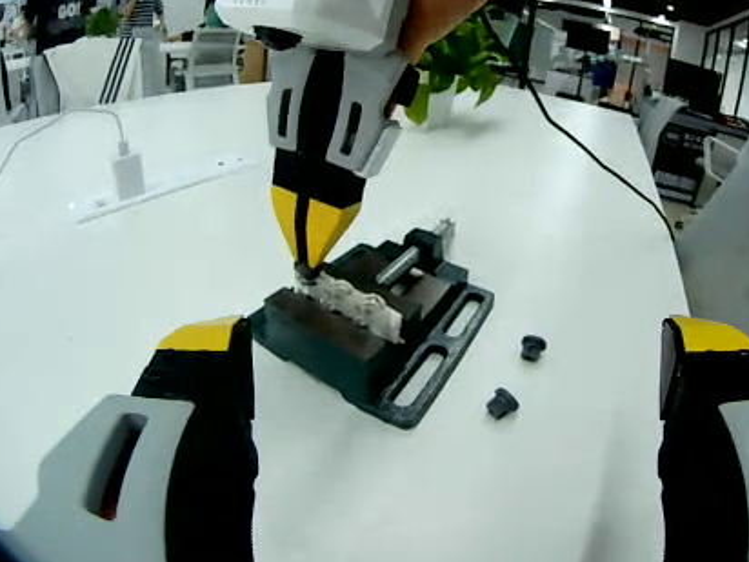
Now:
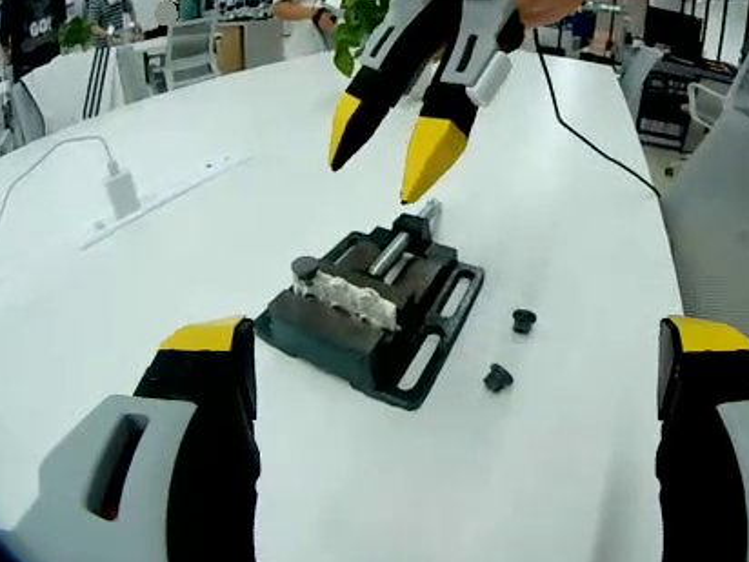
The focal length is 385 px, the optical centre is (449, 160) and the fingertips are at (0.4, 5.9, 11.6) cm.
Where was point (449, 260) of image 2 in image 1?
[459, 281]
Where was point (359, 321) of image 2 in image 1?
[359, 327]
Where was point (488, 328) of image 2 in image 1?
[494, 352]
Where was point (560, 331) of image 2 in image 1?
[568, 360]
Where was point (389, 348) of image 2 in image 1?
[389, 360]
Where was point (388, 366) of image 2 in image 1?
[385, 379]
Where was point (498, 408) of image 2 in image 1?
[500, 434]
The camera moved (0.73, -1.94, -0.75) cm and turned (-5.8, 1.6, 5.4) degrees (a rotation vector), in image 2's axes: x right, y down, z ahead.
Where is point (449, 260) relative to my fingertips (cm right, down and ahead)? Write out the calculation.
Match in image 1: (459, 281)
Lens distortion: small
With the camera's turn undone = (459, 281) rotated by (5.8, -1.6, -5.4) degrees = (457, 238)
Disparity in y = 238 - 260 = -22 px
Pixels from centre = 238 - 160 = 78 px
Depth = (focal length * move down - pixels from centre * move ahead) / disparity = (385 * (-1.94) - 78 * (-0.75)) / (-22) = (-746.9 - (-58.5)) / (-22) = -688.4 / (-22) = 31.3 cm
Right of the camera ~ 0.0 cm
Down from the camera ~ 8.3 cm
Offset = (right, down, depth) - fingertips = (0.0, 8.3, 31.3) - (0.4, 5.9, 11.6) = (-0.4, 2.4, 19.7) cm
Is that point where the fingertips would close? no
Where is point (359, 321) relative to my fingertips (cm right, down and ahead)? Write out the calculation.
Match in image 1: (359, 327)
Lens distortion: large, but it has little effect on this depth
With the camera's turn undone = (359, 327) rotated by (5.8, -1.6, -5.4) degrees = (365, 291)
Disparity in y = 291 - 321 = -30 px
Pixels from centre = 291 - 160 = 131 px
Depth = (focal length * move down - pixels from centre * move ahead) / disparity = (385 * (-1.94) - 131 * (-0.75)) / (-30) = (-746.9 - (-98.25)) / (-30) = -648.65 / (-30) = 21.6 cm
Right of the camera ~ -5.5 cm
Down from the camera ~ 9.8 cm
Offset = (right, down, depth) - fingertips = (-5.5, 9.8, 21.6) - (0.4, 5.9, 11.6) = (-5.9, 3.9, 10.0) cm
Is that point where the fingertips would close? no
